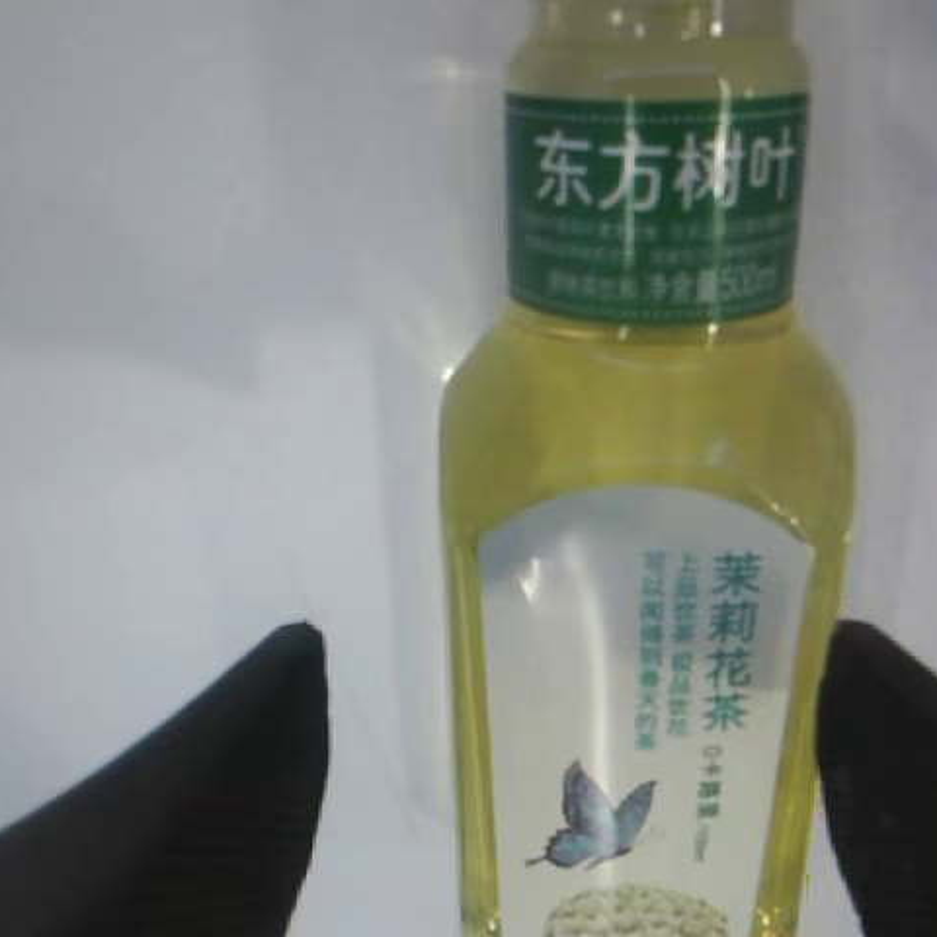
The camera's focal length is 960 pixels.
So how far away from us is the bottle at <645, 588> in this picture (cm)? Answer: 12.4 cm
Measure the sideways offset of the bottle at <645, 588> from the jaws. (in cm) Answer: 0.9 cm right
